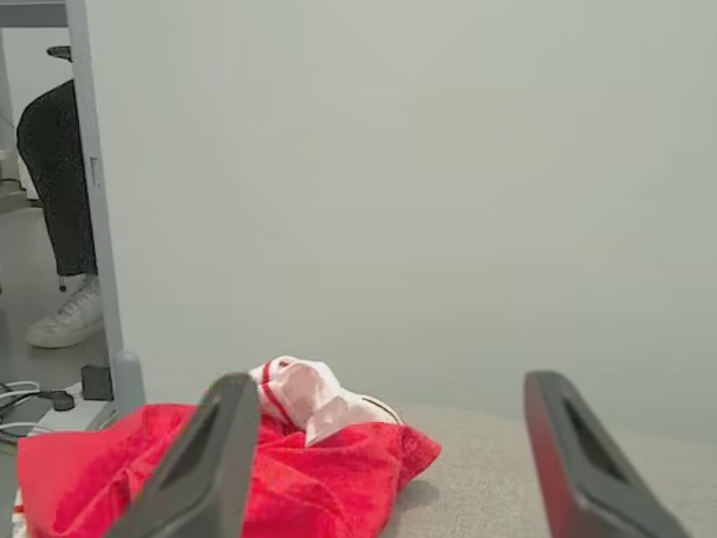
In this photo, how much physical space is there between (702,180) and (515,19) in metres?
0.248

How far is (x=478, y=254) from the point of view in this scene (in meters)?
0.751

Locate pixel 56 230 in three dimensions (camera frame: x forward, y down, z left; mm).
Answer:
(1620, -89, 697)

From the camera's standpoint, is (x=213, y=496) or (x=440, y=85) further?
(x=440, y=85)

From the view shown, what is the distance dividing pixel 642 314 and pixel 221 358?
0.523m

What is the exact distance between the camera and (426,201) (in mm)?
756

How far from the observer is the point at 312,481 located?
306 mm

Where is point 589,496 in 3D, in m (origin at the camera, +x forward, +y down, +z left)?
(0.074, 0.026, -0.027)

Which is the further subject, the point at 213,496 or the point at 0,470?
the point at 0,470

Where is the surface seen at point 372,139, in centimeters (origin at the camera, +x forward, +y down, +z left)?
(75.9, -14.2, -1.7)

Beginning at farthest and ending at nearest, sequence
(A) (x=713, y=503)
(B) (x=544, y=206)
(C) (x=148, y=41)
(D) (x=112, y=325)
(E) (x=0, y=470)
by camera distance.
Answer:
(E) (x=0, y=470) → (D) (x=112, y=325) → (C) (x=148, y=41) → (B) (x=544, y=206) → (A) (x=713, y=503)

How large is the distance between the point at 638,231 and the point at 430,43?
292 mm

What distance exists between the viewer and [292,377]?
1.117 feet

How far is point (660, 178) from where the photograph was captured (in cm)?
67.5

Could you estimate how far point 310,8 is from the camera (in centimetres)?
74.6

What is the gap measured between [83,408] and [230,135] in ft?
2.353

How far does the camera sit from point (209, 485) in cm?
8.0

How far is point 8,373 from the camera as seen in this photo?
151.5 cm

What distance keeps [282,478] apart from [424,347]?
0.507 meters

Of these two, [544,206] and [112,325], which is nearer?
[544,206]

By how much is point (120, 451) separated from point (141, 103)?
615 mm

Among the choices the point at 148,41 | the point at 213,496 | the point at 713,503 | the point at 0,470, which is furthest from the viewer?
the point at 0,470

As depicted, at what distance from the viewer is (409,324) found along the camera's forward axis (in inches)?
31.32
